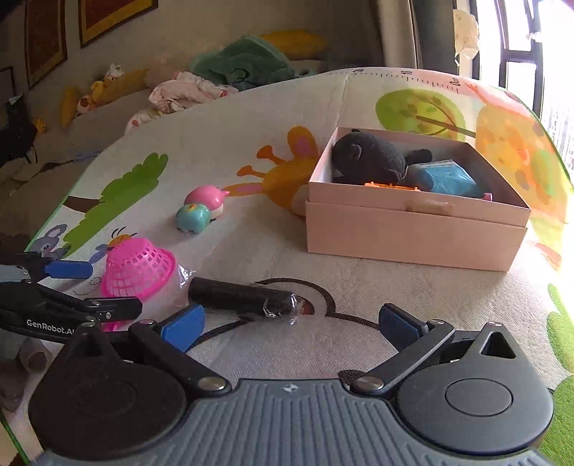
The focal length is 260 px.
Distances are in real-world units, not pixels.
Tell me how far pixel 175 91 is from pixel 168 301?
0.832 meters

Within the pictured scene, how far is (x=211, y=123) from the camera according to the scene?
1.459 feet

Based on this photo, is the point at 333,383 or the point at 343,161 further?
the point at 343,161

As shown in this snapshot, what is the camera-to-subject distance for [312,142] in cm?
40.6

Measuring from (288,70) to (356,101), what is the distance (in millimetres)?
567

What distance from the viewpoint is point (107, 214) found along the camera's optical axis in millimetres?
350

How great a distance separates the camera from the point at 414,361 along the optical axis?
64mm

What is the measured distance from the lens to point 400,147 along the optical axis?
1.095ft

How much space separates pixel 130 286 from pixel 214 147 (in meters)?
0.317

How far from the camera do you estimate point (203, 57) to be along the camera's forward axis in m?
0.788

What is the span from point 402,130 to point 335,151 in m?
0.168

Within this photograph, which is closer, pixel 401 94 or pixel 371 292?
pixel 371 292

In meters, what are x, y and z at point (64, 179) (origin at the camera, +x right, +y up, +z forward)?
(-1.127, 0.306, 0.947)

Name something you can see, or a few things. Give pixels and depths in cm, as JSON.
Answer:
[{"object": "pink box", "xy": [413, 237], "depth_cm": 20.1}]

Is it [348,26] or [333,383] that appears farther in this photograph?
[348,26]

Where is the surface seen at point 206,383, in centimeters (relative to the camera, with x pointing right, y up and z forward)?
(-2.0, -3.4, 5.5)

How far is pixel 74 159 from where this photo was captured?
1211 mm

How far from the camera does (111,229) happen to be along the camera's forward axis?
30.8cm
